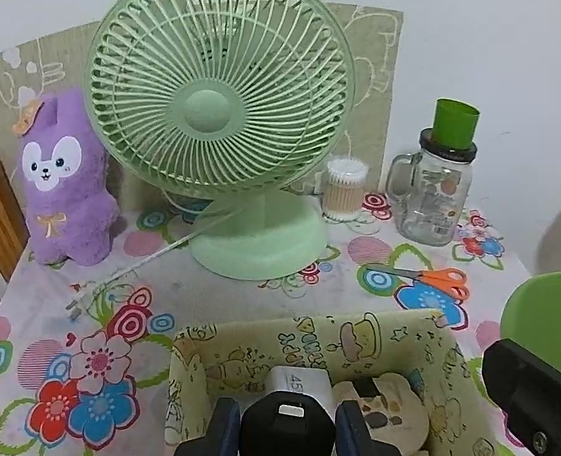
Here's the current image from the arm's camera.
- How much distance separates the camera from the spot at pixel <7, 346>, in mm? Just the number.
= 343
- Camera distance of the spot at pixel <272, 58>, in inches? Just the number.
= 9.7
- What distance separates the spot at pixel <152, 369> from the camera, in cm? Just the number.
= 33.0
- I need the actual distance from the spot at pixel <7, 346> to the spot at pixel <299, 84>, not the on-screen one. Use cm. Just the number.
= 40.4
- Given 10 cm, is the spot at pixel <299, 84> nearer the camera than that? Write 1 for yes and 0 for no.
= 0
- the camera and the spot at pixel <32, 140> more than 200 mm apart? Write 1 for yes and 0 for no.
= 1
